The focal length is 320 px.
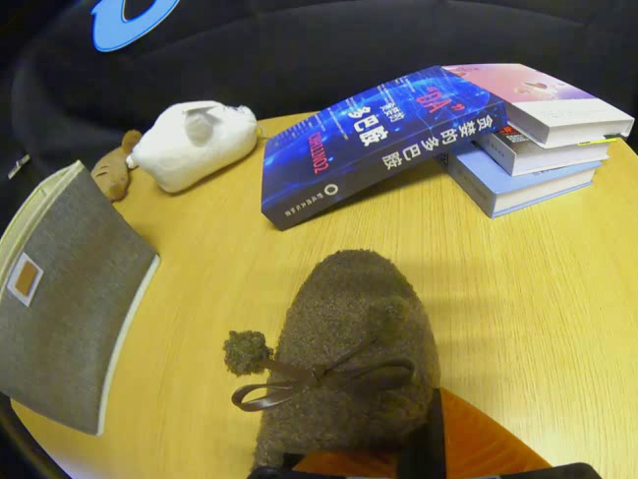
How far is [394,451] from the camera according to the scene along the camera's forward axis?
0.085 metres

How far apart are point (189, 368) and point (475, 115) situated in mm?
380

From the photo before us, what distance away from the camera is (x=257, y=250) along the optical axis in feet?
1.110

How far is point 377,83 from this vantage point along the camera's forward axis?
22.21 inches

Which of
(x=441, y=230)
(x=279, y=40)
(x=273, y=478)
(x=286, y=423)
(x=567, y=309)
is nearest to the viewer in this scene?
(x=273, y=478)

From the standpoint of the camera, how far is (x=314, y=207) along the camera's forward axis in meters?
0.333

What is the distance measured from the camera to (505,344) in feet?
0.633

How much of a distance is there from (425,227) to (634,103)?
0.774m

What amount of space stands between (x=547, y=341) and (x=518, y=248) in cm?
10.6

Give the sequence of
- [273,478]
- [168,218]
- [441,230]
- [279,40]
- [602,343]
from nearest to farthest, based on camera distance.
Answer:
[273,478], [602,343], [441,230], [168,218], [279,40]

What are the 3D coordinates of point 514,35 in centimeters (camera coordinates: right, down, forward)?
(32.1, -47.4, 42.1)

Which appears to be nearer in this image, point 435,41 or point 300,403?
point 300,403

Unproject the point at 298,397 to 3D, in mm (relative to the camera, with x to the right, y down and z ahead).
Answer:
(-13, 72, 117)

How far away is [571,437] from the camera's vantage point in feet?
0.406

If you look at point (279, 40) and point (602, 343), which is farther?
point (279, 40)

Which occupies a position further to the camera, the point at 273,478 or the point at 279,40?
the point at 279,40

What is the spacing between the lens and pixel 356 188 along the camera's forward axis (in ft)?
1.057

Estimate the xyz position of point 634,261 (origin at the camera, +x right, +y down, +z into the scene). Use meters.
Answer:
(0.291, 0.017, 0.195)

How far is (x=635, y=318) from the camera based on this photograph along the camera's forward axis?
16.0 centimetres

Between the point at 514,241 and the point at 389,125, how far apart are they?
18.4 cm

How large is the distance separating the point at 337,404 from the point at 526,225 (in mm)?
265

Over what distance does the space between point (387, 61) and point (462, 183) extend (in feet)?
1.258

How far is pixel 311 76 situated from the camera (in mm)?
571
